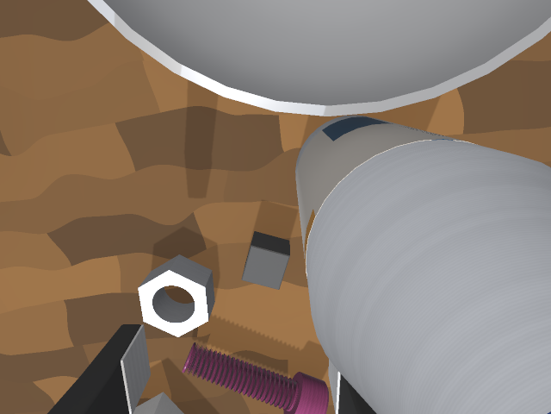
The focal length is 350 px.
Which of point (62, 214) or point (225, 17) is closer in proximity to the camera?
point (225, 17)

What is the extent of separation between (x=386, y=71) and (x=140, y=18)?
7.9cm

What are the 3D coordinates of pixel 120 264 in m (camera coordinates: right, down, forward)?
(-0.080, 0.030, 0.182)

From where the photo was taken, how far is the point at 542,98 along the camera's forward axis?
0.152m

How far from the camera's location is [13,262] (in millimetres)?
184

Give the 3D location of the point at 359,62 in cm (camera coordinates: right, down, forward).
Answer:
(3.0, -5.1, 12.5)

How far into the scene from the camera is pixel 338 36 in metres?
0.133

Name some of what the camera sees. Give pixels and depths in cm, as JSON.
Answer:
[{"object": "bolt", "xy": [260, 382], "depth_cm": 18.2}, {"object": "nut", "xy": [171, 310], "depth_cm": 18.1}, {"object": "bottle", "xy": [428, 267], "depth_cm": 4.3}, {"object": "cube", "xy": [267, 260], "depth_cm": 15.9}]

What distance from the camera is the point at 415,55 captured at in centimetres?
11.9

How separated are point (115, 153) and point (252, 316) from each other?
0.353 ft

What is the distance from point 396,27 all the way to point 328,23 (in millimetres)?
25

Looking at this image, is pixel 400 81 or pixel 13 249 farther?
pixel 13 249

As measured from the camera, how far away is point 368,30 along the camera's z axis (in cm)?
13.2

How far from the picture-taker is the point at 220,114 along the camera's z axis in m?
0.158

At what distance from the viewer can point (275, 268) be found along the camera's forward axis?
0.160 meters

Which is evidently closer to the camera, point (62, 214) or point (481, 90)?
point (481, 90)

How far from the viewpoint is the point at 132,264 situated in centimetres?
18.2

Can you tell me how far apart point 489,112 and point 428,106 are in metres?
0.027
